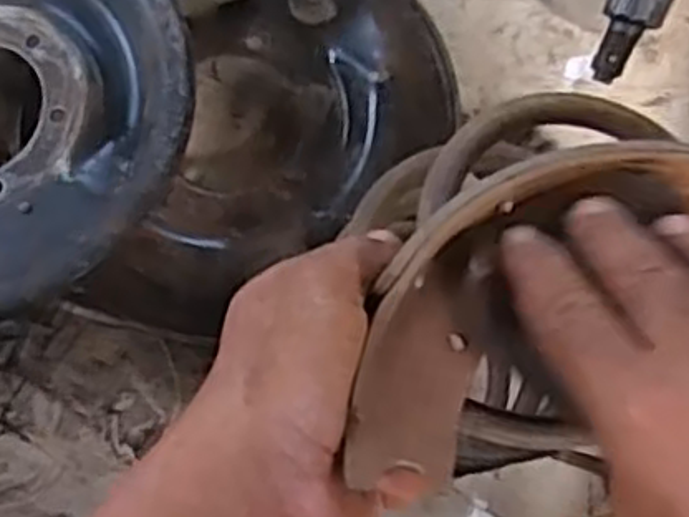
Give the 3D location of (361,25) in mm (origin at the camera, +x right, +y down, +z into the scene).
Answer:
(7, -148, 674)

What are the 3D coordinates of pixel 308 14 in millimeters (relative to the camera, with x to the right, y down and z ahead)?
(-25, -154, 658)

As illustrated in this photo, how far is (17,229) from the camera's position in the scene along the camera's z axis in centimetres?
57.6

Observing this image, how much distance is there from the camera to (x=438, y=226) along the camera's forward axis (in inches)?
13.45

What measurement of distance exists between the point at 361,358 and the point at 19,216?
32.8cm

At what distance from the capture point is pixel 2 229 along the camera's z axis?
22.71 inches

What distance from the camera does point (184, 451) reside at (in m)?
0.300

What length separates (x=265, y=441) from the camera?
0.304m

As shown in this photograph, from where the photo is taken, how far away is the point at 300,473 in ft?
1.019

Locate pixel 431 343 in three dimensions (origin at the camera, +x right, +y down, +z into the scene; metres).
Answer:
(0.025, 0.027, 0.344)

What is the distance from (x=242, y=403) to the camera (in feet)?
1.002

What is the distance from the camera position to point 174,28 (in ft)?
1.958

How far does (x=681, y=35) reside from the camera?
0.790 m
